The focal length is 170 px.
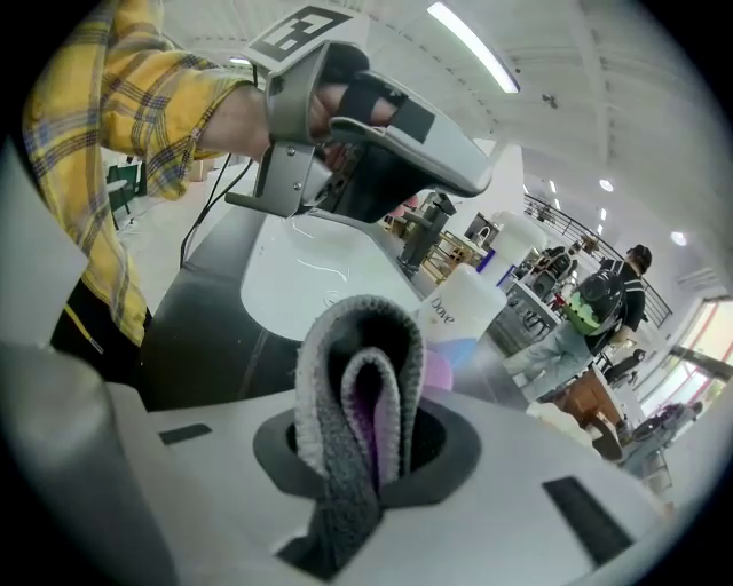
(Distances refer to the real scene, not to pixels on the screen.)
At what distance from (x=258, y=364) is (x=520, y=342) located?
2.693m

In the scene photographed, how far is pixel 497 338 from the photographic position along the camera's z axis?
6.940 feet

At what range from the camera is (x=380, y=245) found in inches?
20.36

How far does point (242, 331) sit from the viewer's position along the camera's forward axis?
0.466 feet

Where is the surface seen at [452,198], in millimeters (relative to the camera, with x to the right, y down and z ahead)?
(1751, -2060, 3239)

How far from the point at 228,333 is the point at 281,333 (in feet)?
0.168

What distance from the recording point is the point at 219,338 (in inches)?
4.94

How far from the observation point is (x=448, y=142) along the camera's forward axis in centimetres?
7.6

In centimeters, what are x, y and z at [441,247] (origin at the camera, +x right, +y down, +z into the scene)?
(121.5, -80.7, 282.4)

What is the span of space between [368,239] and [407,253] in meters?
0.166

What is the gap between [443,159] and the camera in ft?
0.267

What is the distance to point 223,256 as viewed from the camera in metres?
0.203

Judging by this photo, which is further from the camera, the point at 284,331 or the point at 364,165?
the point at 284,331

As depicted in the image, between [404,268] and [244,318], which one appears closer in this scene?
[244,318]

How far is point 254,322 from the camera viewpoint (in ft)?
0.513

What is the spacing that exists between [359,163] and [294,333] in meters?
0.166

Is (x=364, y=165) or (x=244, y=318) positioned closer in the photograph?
(x=364, y=165)
